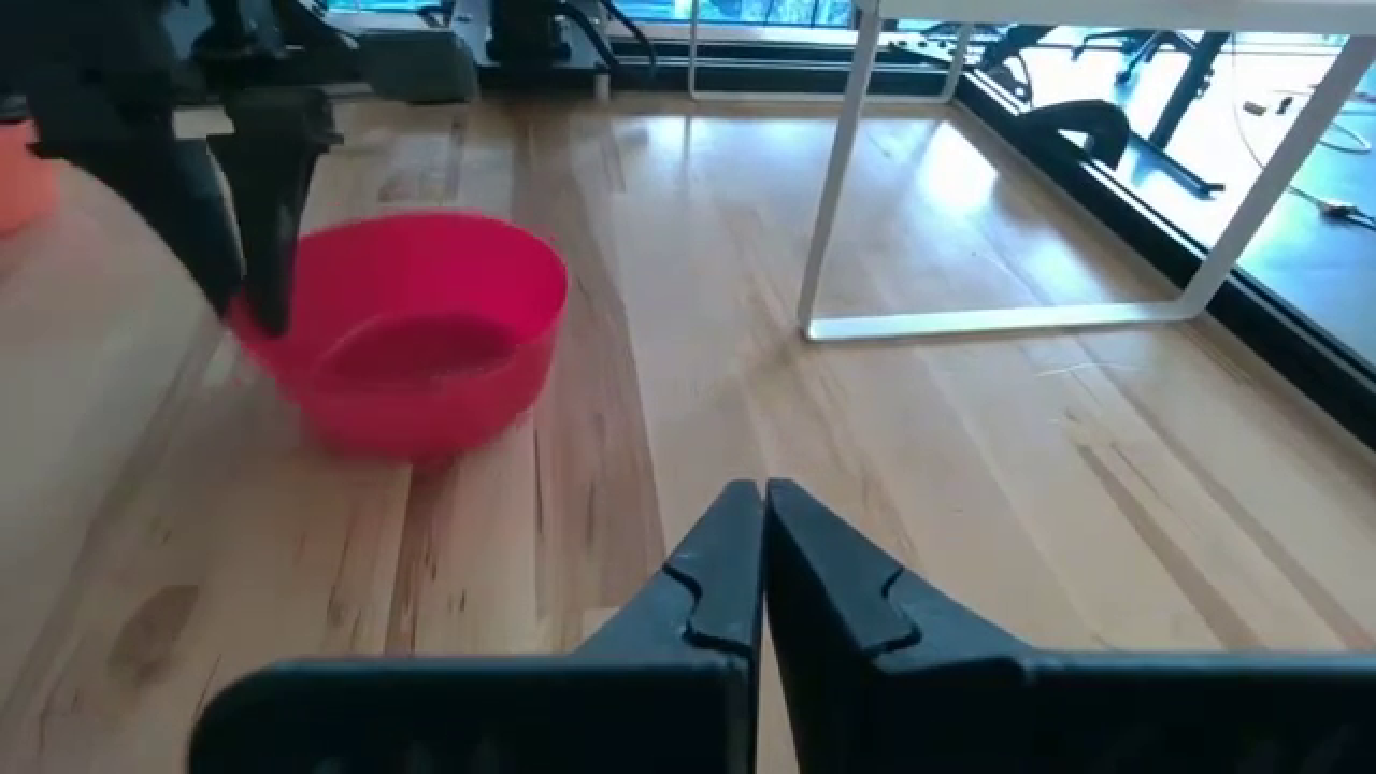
Do you know how wide the red mini bowl near (409, 362) is?
a: 11.1 cm
b: 5.4 cm
a

